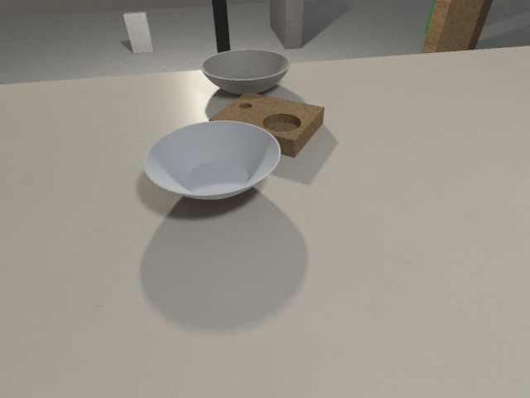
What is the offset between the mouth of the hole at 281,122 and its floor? About 0.8 cm.
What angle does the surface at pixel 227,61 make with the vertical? About 37 degrees.
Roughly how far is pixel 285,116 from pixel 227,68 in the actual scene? About 14.9 cm.
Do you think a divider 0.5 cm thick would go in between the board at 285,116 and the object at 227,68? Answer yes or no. Yes.
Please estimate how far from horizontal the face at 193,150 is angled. About 42 degrees.
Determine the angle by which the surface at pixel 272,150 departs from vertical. About 40 degrees.
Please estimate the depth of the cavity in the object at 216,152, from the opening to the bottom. About 2.2 cm.
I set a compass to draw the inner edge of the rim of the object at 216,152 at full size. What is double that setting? About 9.1 cm.
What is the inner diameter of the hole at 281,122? About 3.3 cm.
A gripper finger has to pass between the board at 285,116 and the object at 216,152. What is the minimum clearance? About 1.6 cm.
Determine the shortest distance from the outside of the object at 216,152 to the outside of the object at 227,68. About 8.9 cm.
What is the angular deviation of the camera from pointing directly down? About 50 degrees.
